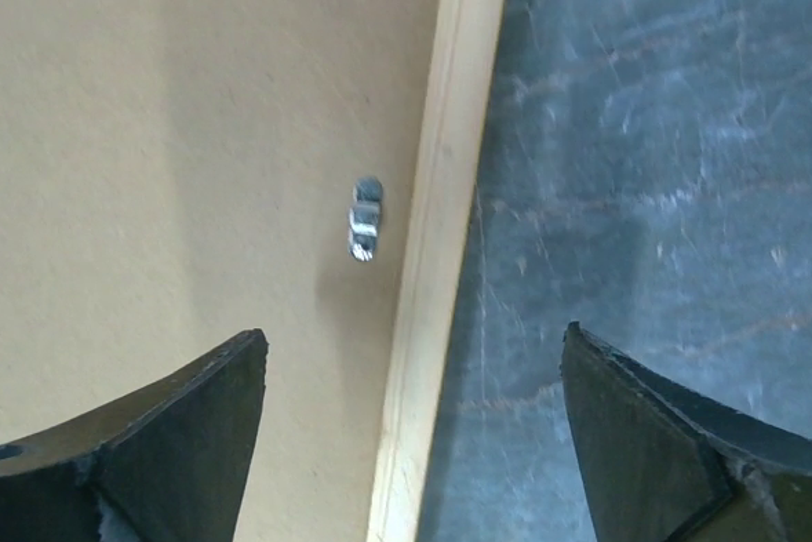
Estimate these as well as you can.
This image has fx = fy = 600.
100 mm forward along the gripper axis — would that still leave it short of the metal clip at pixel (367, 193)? no
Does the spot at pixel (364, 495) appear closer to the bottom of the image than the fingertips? yes
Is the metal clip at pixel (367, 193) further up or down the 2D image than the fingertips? up
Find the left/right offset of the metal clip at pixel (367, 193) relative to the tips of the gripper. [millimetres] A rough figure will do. 13 mm to the left
